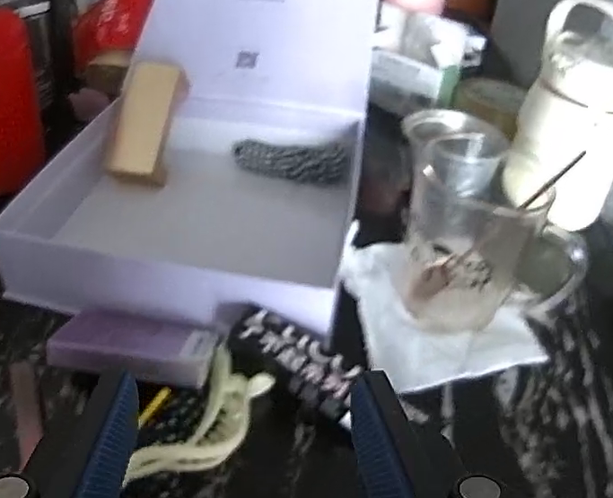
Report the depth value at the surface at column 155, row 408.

about 25.6 cm

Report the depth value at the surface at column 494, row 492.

about 7.9 cm

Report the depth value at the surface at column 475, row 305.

about 32.4 cm

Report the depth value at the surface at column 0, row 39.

about 36.2 cm

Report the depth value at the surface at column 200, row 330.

about 32.0 cm

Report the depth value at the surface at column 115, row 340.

about 29.3 cm

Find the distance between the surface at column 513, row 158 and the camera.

about 44.1 cm

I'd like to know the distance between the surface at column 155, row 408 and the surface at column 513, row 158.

about 34.7 cm

